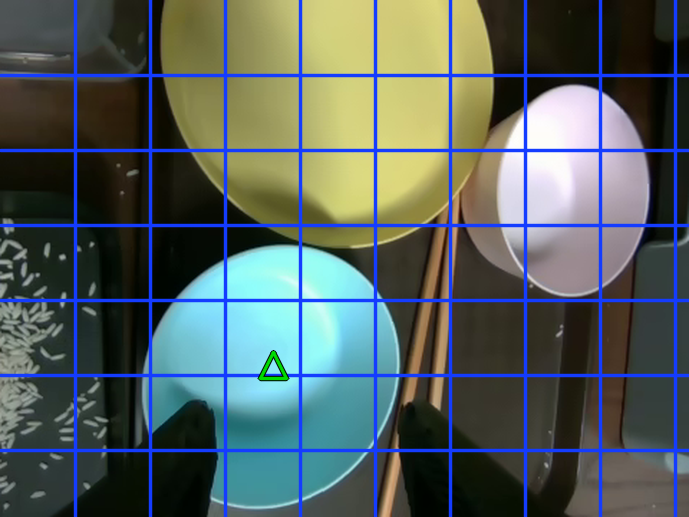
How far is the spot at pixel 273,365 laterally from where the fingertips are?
It's 1.6cm to the left.
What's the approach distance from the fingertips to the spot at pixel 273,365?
13.0cm more.
